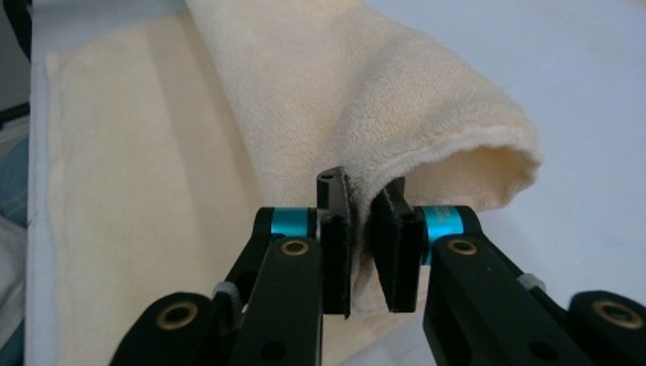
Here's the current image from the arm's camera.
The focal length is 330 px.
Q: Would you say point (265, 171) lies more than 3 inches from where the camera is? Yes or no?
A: Yes.
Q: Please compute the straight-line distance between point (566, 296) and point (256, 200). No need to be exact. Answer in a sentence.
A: The direct distance between point (566, 296) and point (256, 200) works out to 7 inches.
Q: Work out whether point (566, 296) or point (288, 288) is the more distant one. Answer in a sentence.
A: Checking point (566, 296) against point (288, 288), the farther from the camera turns out to be point (566, 296).
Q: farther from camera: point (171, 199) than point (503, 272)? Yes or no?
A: Yes.
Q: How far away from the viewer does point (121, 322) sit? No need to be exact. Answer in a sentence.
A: The depth at point (121, 322) is 7 inches.
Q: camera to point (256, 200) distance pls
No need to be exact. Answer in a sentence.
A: Seen from the camera, point (256, 200) lies at a depth of 8 inches.
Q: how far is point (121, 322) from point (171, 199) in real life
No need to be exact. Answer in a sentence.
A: Measured point to point, point (171, 199) and point (121, 322) are 3 inches apart.
